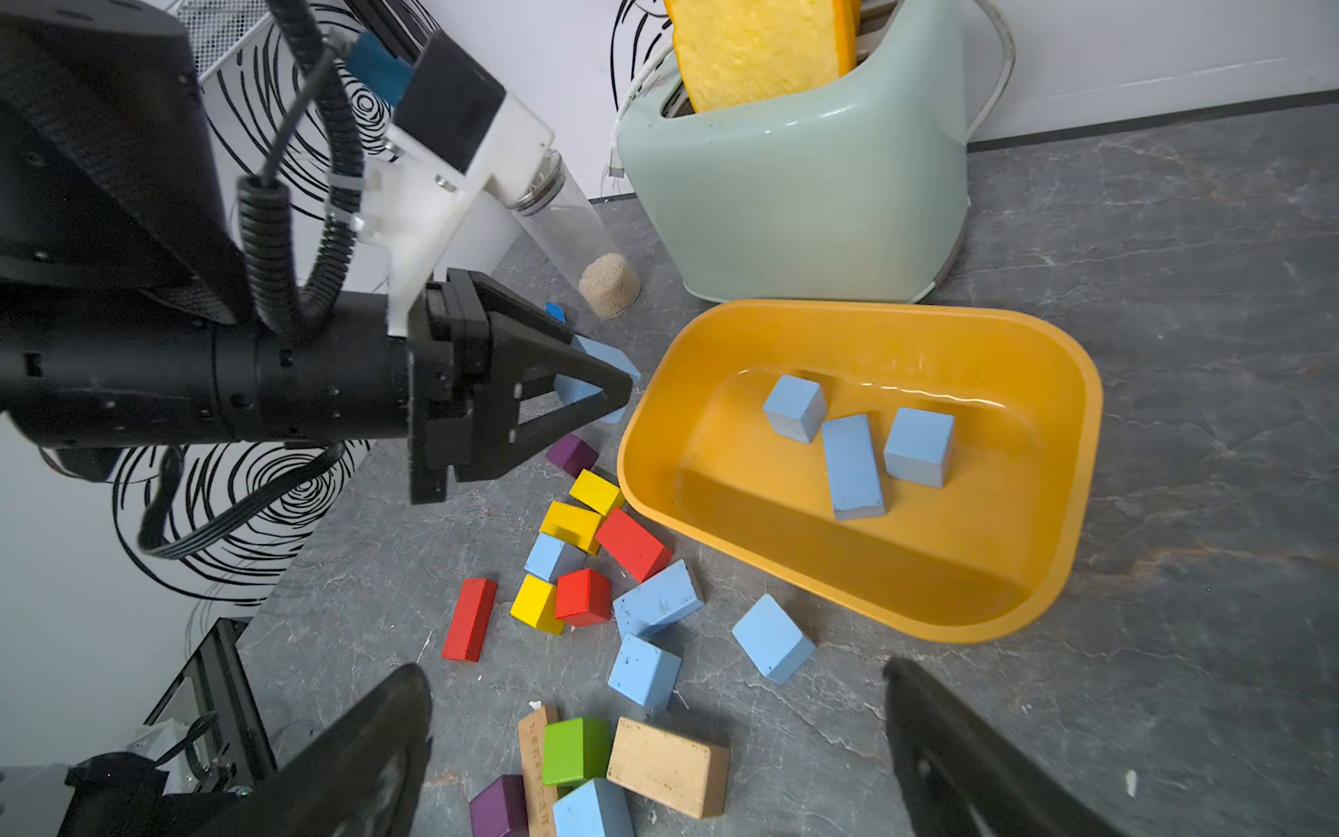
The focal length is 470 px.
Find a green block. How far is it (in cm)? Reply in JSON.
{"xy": [579, 742], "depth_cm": 27.9}
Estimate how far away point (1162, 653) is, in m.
0.203
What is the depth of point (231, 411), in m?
0.158
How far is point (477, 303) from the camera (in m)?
0.191
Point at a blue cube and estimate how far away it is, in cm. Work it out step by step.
Position in the image: (644, 675)
Endpoints: (614, 662), (674, 684)
Span in pixels = sqrt((674 - 614)^2 + (684 - 662)^2) = 64 px
Physical span: about 3.9 cm
Depth = focal length * physical span / span in pixels = 470 * 3.9 / 64 = 28.6 cm
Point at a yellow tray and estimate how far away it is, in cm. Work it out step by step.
Position in the image: (955, 568)
Endpoints: (670, 347), (1081, 522)
Span in pixels = sqrt((1081 - 670)^2 + (522 - 347)^2) = 447 px
Physical span: about 24.9 cm
Depth = focal length * physical span / span in pixels = 470 * 24.9 / 447 = 26.2 cm
